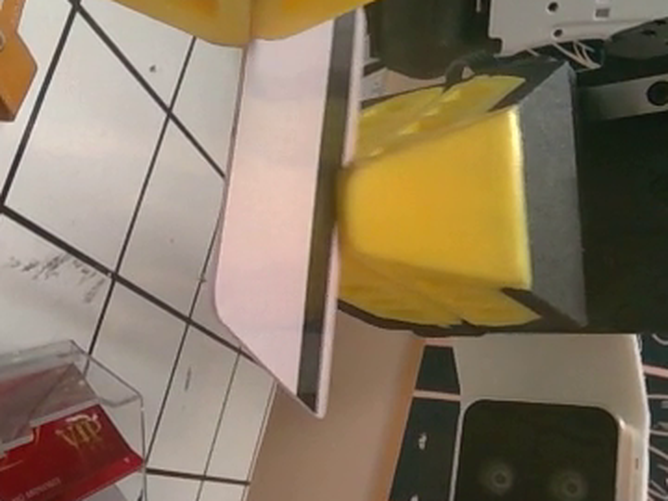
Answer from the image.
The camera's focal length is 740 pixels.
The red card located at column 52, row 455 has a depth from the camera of 292 millimetres.
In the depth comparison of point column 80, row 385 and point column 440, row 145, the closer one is point column 440, row 145.
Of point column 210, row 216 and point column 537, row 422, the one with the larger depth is point column 210, row 216.
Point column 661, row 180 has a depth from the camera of 178 millimetres.
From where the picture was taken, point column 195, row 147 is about 451 millimetres away.
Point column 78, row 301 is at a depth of 360 millimetres.
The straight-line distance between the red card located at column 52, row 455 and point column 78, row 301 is 91 millimetres.
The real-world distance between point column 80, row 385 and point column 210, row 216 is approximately 180 millimetres.
